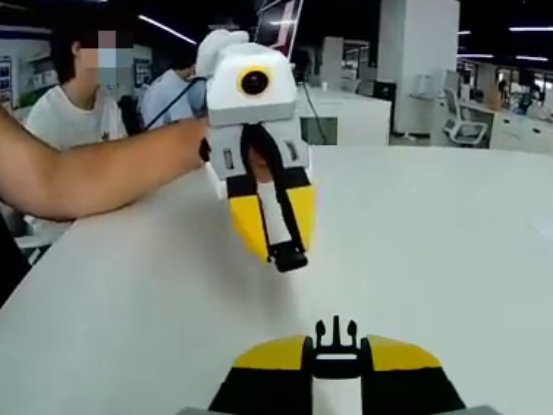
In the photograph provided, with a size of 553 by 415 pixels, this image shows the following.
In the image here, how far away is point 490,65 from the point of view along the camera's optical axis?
14.203ft

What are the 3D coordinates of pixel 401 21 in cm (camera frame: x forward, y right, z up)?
(398.6, 184.4, 299.3)

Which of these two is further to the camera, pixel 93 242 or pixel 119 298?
pixel 93 242

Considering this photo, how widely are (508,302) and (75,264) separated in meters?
0.394

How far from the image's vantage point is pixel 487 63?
4.452 metres

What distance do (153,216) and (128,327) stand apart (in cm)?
19.4

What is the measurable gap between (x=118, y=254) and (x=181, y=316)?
0.124 m

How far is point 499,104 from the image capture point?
2.718 m

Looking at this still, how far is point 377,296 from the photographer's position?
215mm

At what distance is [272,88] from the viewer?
0.242 meters

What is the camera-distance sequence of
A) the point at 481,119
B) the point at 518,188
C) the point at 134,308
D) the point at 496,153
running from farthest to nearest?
the point at 481,119 > the point at 496,153 > the point at 518,188 > the point at 134,308

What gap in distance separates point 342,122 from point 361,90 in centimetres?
361.8

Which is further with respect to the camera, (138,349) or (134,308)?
(134,308)

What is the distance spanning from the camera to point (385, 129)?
6.869ft

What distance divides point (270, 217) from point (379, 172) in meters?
0.241

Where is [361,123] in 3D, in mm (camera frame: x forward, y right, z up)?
(2074, 587, 595)

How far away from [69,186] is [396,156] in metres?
0.584

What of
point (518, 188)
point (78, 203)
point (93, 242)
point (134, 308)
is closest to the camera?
point (134, 308)

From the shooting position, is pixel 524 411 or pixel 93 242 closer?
pixel 524 411

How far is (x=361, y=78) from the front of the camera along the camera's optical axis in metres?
5.277

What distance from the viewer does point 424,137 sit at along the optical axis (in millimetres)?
4326

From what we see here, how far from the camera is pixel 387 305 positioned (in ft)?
0.669

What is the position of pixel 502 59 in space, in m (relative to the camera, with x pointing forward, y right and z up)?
(4.250, 4.165, 2.911)
